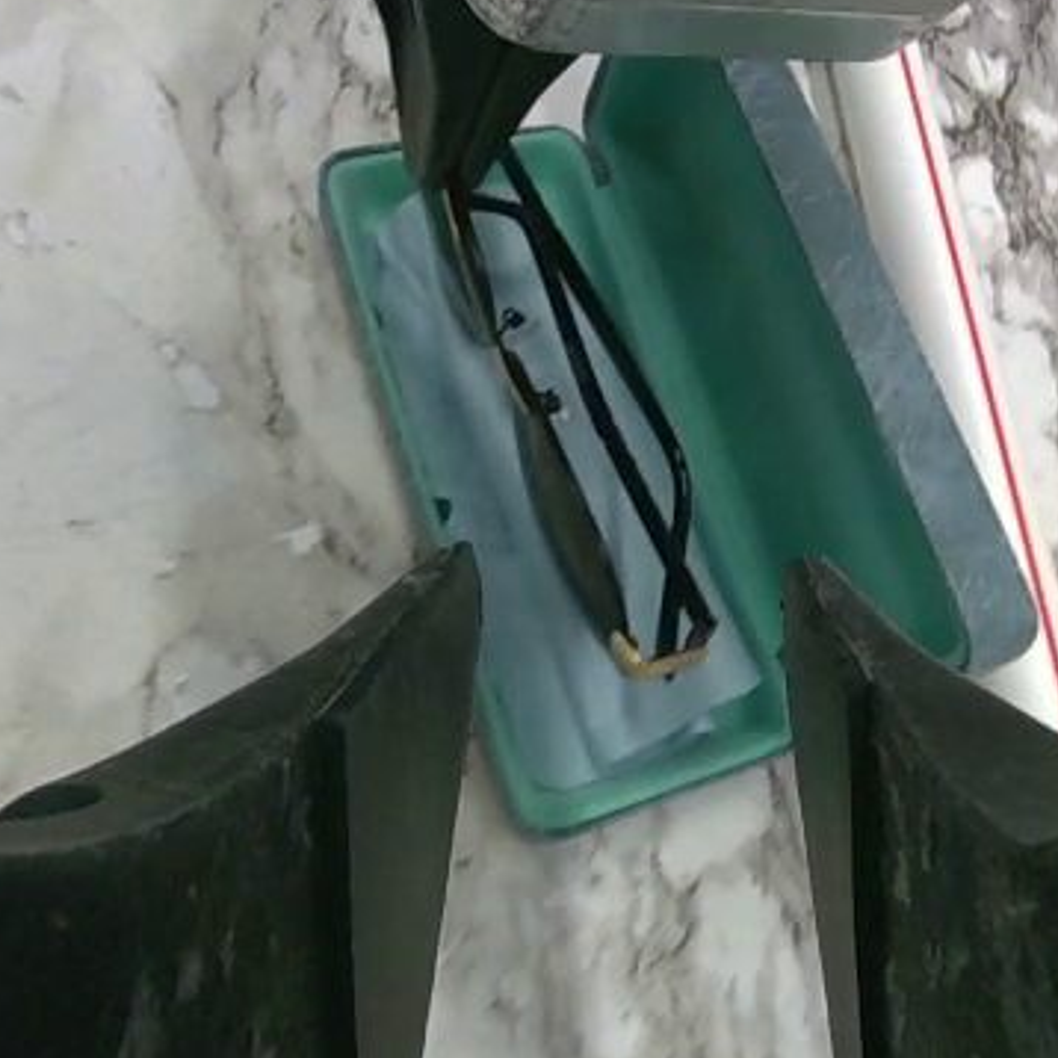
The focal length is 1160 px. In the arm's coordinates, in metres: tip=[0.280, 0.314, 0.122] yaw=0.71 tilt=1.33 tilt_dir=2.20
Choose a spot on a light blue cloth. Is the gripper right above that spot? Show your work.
Light blue cloth: at (580, 722)
Where the gripper would land: (495, 732)
Error right in the picture ≈ 0.019 m
Error up in the picture ≈ 0.004 m
Picture right, in the arm's axes = (cos(yaw), sin(yaw)) = (cos(0.71), sin(0.71)) = (0.758, 0.652)
Picture up, in the arm's axes = (-sin(yaw), cos(yaw)) = (-0.652, 0.758)
Move = error right × picture right + error up × picture up = 0.019 × (0.758, 0.652) + 0.004 × (-0.652, 0.758) = (0.012, 0.015) m
Target = tip + move = (0.280, 0.314) + (0.012, 0.015) = (0.292, 0.329) m
Distance to move = √(0.012² + 0.015²) = 0.019 m
Lined up (within 0.02 m)? 0.019 < 0.02, so yes
